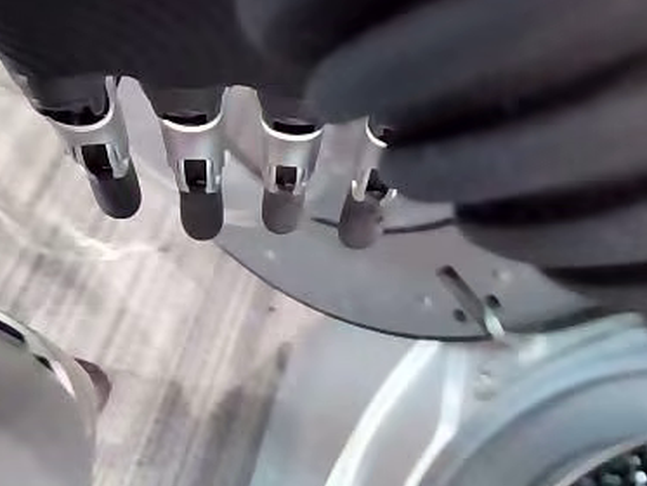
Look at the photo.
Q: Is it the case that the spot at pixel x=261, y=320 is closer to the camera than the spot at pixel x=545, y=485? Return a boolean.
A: False
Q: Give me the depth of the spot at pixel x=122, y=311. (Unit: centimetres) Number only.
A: 59.1
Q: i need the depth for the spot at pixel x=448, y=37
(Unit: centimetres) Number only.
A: 6.3
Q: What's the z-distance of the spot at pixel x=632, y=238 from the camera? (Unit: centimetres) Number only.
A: 7.7
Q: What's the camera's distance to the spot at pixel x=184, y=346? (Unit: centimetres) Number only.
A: 60.7
